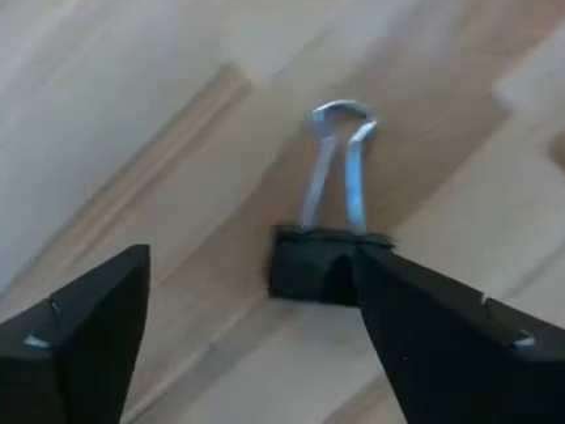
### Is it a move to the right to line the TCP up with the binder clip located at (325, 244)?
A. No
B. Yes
B.

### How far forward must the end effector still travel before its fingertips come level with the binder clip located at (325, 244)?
1.6 centimeters

